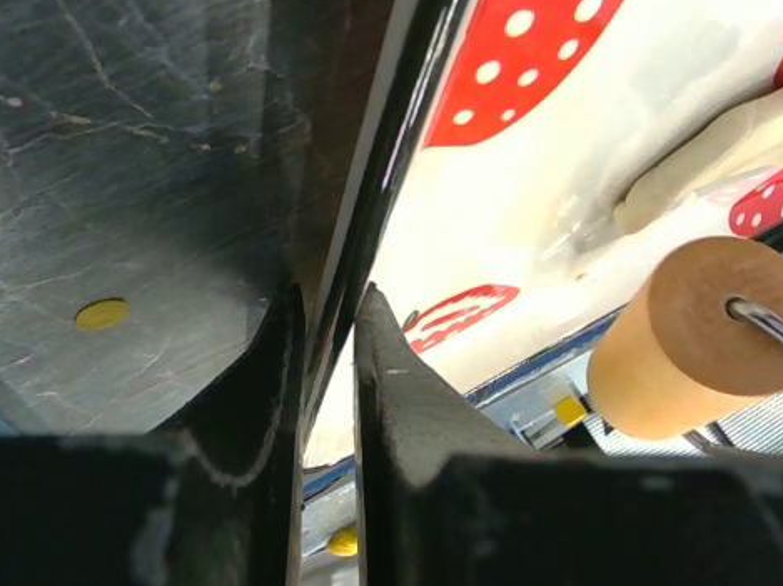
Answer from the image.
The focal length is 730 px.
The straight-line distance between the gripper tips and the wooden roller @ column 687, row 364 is 0.091 m.
